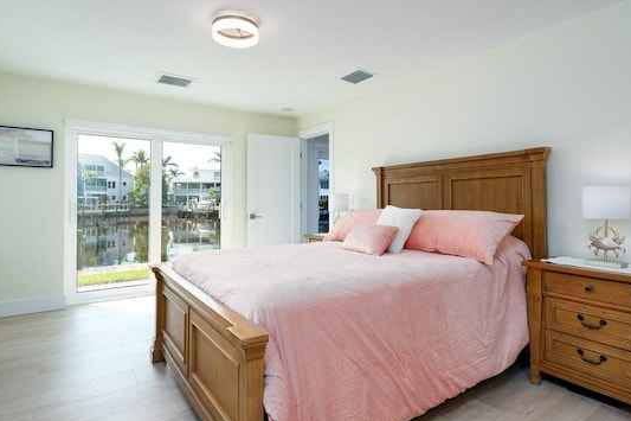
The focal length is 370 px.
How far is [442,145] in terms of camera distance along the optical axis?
3.36 m

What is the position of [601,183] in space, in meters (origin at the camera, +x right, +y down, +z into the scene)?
(1.85, -0.18, 2.30)

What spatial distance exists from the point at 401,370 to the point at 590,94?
2.16 meters

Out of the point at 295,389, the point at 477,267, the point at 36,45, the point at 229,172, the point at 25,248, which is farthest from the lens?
the point at 229,172

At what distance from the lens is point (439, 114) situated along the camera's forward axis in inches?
133

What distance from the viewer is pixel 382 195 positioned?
3.90 metres

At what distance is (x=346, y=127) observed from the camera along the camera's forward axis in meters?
4.56

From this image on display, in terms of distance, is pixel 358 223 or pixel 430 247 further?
pixel 358 223

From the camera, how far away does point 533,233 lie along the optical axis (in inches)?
101

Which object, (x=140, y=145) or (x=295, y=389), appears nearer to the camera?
(x=295, y=389)

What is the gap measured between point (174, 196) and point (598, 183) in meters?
4.35

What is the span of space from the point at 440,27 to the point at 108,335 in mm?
3585

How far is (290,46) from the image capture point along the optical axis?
2.96 metres

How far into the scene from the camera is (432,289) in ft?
6.28

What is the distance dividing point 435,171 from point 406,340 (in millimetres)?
1928

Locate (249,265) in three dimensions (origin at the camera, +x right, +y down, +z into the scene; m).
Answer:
(-0.37, 0.31, 2.15)

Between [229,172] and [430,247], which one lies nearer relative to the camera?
[430,247]

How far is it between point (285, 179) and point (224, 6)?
310cm

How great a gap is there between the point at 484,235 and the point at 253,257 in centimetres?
146

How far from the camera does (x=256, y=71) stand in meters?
3.56

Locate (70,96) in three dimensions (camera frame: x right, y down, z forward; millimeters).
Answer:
(-2606, -1219, 4060)

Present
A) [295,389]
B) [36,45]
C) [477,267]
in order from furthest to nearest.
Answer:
[36,45], [477,267], [295,389]

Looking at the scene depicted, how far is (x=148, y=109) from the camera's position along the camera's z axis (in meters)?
4.47
